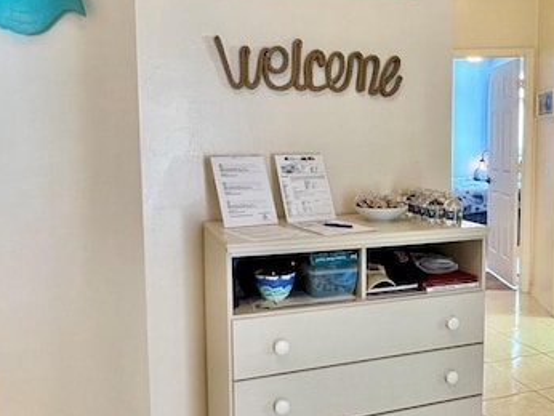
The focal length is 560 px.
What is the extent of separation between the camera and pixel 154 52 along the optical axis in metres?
2.04

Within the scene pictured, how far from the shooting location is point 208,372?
216 cm

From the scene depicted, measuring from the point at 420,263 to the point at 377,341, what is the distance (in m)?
0.33

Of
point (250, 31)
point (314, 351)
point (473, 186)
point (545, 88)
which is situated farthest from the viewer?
point (473, 186)

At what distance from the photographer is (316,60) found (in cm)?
217

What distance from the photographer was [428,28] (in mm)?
2260

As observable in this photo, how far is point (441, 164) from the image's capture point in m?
2.34

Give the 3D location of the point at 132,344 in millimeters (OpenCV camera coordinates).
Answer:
(-529, 509, 2207)

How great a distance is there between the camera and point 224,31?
2.11 m

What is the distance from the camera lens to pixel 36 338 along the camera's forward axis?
8.07 ft

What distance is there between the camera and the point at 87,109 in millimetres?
2188

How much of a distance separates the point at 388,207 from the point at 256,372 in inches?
30.3

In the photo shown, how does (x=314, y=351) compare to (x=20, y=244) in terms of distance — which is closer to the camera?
(x=314, y=351)

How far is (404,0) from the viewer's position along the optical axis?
7.30 ft

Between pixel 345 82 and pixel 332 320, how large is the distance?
3.14 ft

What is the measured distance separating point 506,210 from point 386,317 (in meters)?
3.42

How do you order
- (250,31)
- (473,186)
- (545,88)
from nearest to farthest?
(250,31), (545,88), (473,186)

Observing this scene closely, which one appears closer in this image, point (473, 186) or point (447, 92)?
point (447, 92)

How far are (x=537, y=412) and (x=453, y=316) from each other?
1.10m

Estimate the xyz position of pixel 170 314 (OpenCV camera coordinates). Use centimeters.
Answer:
(-38, 39, 216)

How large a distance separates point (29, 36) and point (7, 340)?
1249 mm

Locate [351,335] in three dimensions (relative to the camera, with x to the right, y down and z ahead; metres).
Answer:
(0.24, 0.41, 1.81)

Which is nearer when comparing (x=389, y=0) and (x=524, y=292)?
(x=389, y=0)
